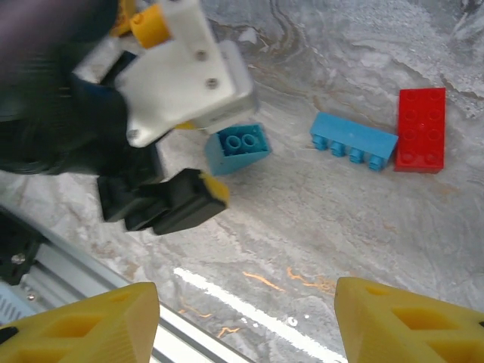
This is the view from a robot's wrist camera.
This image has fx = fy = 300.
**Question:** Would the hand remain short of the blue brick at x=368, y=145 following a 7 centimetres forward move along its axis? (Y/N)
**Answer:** Y

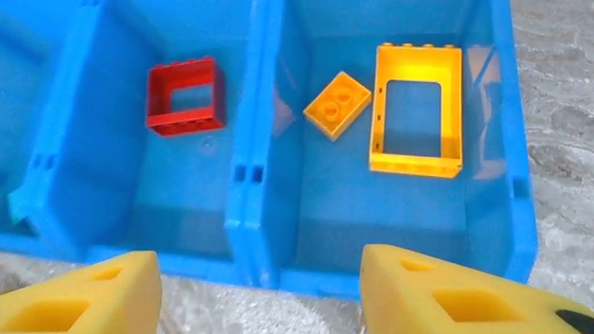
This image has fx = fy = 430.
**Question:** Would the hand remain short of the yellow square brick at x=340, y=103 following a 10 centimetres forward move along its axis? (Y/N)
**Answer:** Y

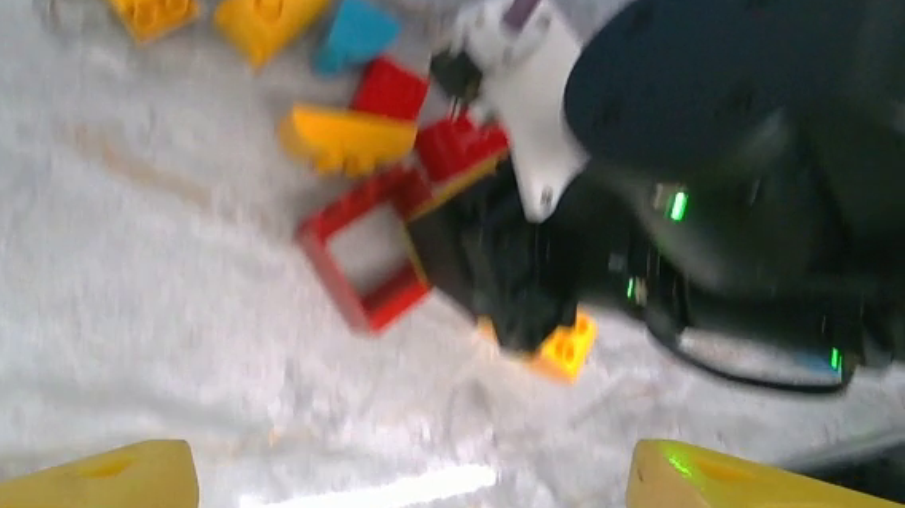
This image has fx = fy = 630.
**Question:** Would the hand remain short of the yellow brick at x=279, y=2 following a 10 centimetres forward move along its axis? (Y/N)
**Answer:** Y

